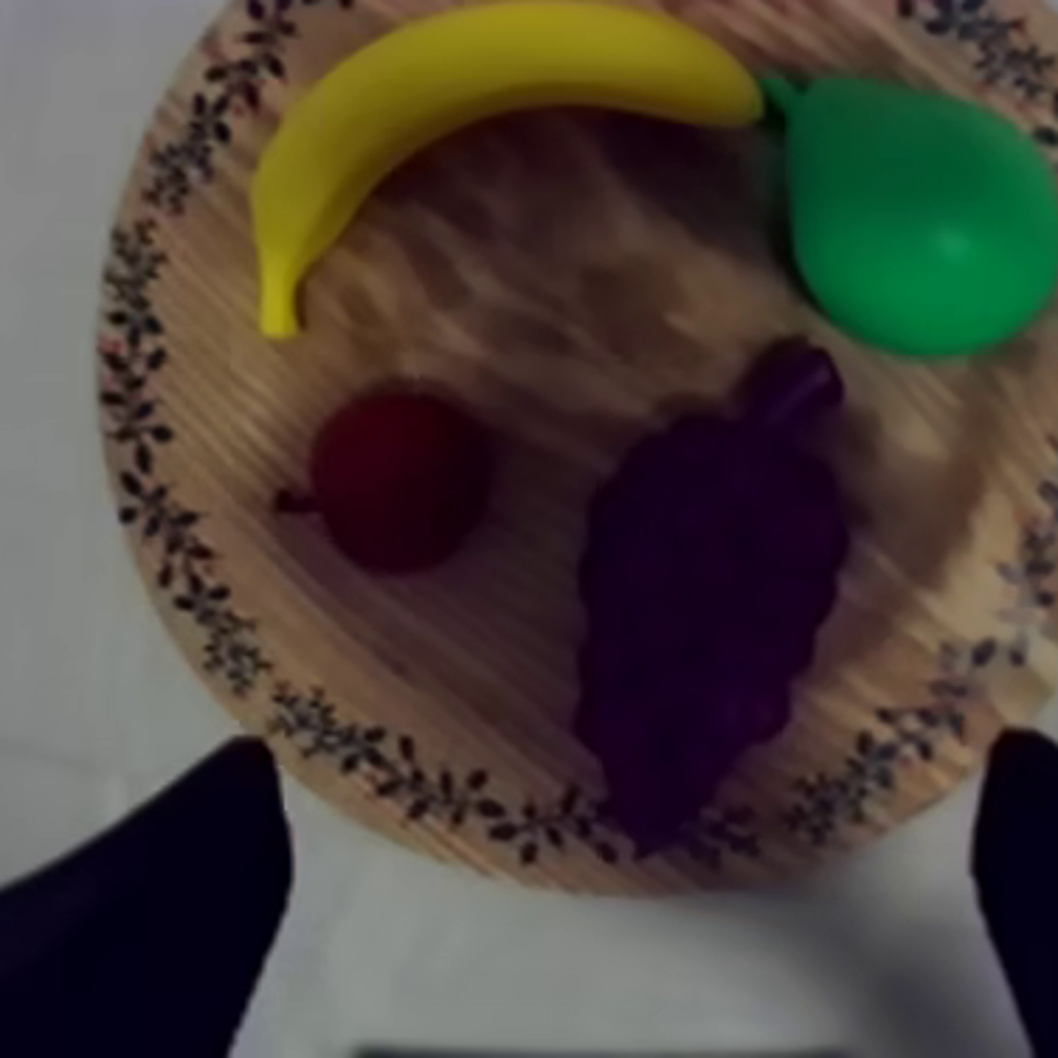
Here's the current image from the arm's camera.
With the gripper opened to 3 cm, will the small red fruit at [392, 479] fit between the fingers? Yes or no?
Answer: no
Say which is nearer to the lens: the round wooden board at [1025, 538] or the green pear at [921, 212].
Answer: green pear
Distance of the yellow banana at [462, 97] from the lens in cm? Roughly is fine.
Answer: 25
